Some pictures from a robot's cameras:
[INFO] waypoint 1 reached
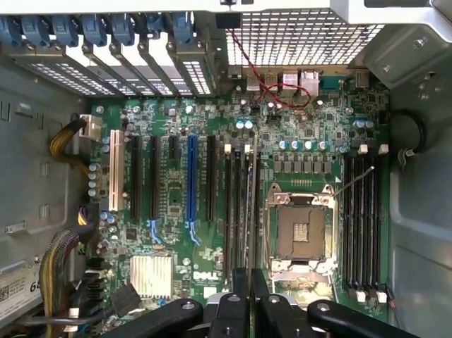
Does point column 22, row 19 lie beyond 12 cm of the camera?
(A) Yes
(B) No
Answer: A
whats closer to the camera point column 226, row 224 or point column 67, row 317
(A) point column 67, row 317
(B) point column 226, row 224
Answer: A
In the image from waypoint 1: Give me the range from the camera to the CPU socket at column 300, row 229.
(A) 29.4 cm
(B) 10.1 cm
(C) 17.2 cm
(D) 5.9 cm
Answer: A
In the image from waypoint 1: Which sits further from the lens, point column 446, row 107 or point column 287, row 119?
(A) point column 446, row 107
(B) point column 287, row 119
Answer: B
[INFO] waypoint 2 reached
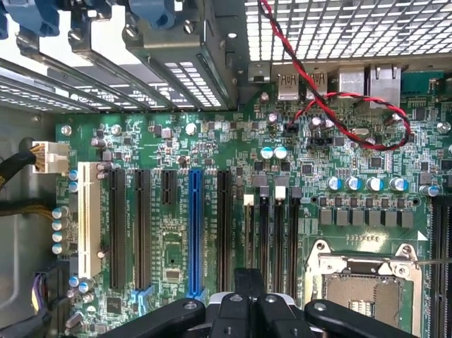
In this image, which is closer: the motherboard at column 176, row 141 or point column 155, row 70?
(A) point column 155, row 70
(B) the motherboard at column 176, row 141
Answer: A
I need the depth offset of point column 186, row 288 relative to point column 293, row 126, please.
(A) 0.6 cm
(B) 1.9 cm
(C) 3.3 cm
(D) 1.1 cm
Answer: C
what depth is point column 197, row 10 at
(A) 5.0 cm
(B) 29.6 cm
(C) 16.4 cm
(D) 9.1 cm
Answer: D
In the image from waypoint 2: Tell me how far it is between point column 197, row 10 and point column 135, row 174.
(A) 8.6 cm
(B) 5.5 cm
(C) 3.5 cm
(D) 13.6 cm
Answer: D
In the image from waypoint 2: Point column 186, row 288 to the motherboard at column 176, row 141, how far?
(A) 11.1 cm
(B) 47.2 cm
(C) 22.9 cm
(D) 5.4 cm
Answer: A
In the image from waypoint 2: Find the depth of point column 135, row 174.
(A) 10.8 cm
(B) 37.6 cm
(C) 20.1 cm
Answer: C
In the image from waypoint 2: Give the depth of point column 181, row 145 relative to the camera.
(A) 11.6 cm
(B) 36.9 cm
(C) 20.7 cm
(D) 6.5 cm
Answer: C
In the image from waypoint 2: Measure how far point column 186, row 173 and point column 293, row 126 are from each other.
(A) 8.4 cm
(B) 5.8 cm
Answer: A
